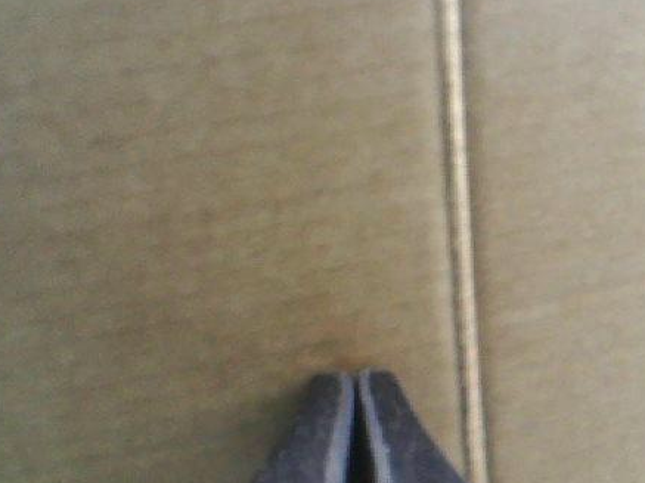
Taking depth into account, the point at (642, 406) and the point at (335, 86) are 9.0 cm apart.
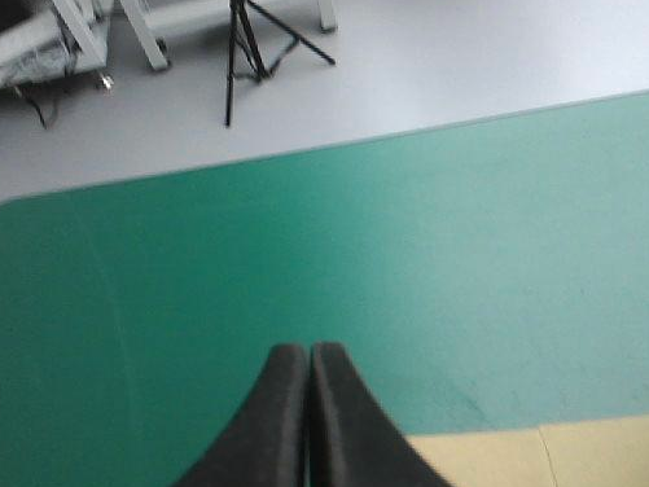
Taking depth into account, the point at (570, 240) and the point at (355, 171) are 17.1 cm apart.
